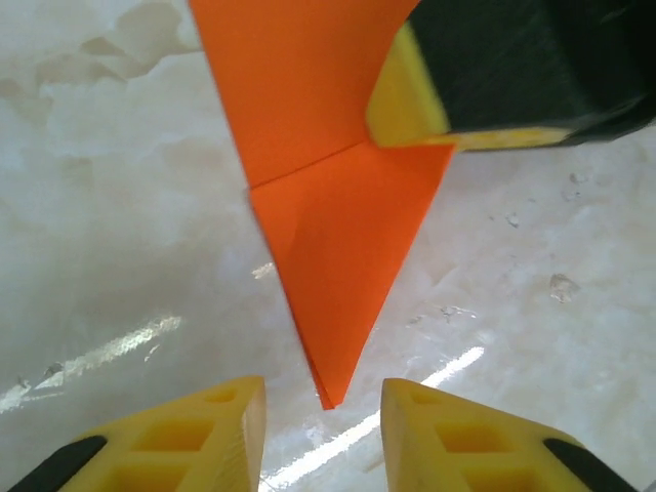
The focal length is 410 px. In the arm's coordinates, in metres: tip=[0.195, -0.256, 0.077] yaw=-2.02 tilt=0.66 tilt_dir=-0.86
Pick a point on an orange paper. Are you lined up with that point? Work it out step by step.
Orange paper: pixel (340, 204)
Where the gripper would land if lowered vertically: (273, 361)
Offset right in the picture ~ 0.026 m
Offset up in the picture ~ 0.064 m
Picture right, in the arm's axes = (cos(yaw), sin(yaw)) = (cos(-2.02), sin(-2.02)) = (-0.434, -0.901)
Picture up, in the arm's axes = (-sin(yaw), cos(yaw)) = (0.901, -0.434)
Move = offset right * picture right + offset up * picture up = 0.026 * (-0.434, -0.901) + 0.064 * (0.901, -0.434) = (0.046, -0.051) m
Target = tip + move = (0.195, -0.256) + (0.046, -0.051) = (0.241, -0.307) m
Length of the move = sqrt(0.046**2 + (-0.051)**2) = 0.069 m
Lined up (within 0.02 m)? 0.069 >= 0.02, so no
